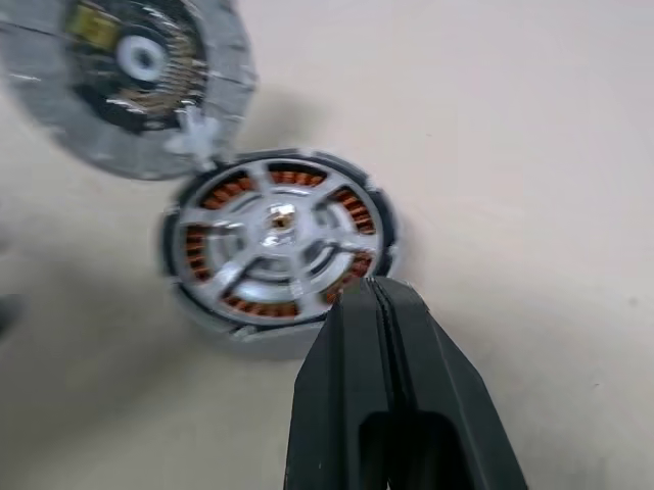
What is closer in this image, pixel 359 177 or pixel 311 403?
pixel 311 403

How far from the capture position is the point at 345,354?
0.07 m

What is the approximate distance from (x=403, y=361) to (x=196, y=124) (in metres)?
0.14

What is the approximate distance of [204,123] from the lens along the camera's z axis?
0.17m

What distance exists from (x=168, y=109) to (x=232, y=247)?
6.1 cm

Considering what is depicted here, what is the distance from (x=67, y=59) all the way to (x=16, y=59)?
0.01 m

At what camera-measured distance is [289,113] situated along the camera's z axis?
0.22 meters

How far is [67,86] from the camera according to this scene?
0.13 meters

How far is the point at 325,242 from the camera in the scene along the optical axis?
0.15 m

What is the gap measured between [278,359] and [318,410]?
8.8cm

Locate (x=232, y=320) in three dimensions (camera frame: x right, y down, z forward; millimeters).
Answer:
(-30, 25, 135)

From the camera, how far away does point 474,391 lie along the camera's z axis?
0.213 feet

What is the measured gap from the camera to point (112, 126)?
0.475 ft

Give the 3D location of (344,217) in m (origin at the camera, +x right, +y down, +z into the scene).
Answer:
(0.009, -0.011, 0.161)

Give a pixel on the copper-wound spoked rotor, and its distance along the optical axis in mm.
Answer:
(278, 236), 155 mm

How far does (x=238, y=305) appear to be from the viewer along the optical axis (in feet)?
0.45

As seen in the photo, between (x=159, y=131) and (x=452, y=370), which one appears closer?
(x=452, y=370)
